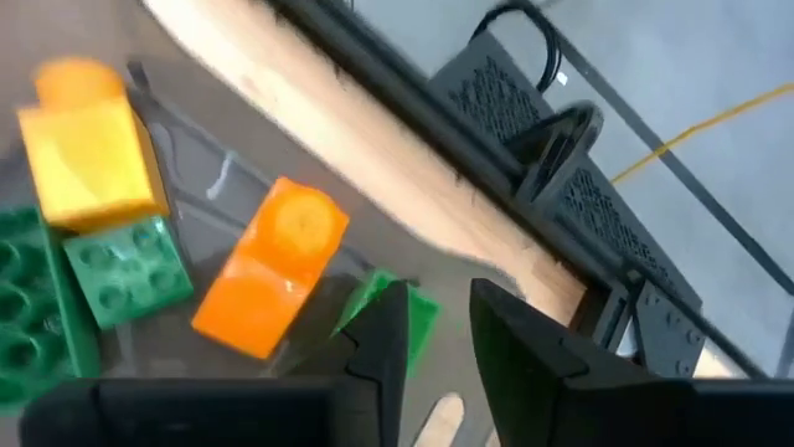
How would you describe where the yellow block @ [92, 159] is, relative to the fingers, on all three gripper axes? left: 0.113 m, up: 0.030 m, forward: 0.035 m
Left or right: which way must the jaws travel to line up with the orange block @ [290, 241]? left
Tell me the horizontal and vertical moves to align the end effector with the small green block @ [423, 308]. left: 0.001 m, down: 0.032 m
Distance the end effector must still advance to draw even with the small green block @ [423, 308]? 0.044 m
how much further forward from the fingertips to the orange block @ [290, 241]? 0.025 m
